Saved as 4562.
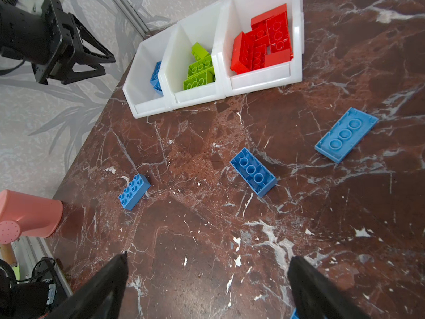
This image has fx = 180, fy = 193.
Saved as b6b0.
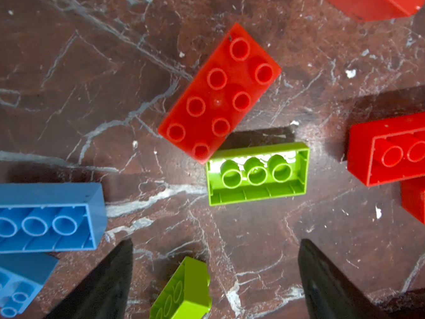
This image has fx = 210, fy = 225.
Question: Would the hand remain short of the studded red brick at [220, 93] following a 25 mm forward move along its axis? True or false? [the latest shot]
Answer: true

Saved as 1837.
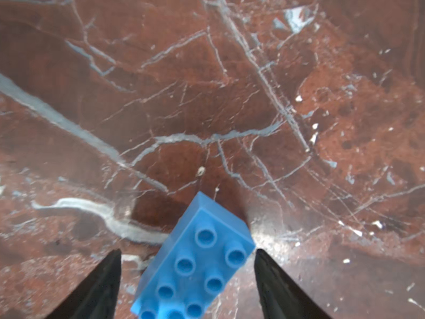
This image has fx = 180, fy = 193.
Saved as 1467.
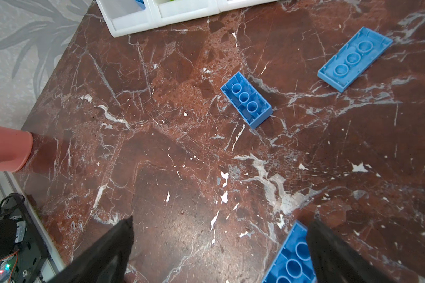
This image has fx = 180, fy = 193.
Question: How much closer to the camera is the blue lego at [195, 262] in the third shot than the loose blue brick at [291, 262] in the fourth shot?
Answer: 77 mm

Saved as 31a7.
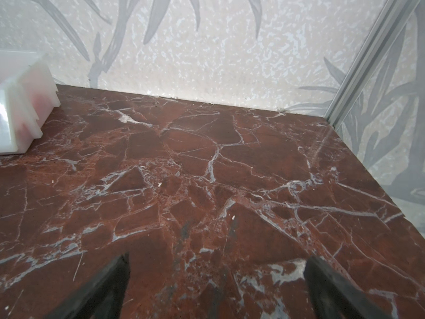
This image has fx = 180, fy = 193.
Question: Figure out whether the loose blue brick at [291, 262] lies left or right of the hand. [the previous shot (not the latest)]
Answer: right

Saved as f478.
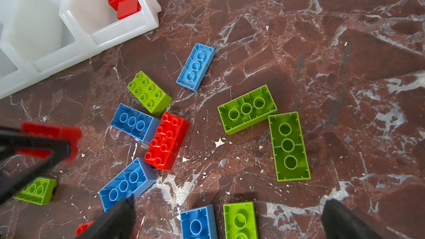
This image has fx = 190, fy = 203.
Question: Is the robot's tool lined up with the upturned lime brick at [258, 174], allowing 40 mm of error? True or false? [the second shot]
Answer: true

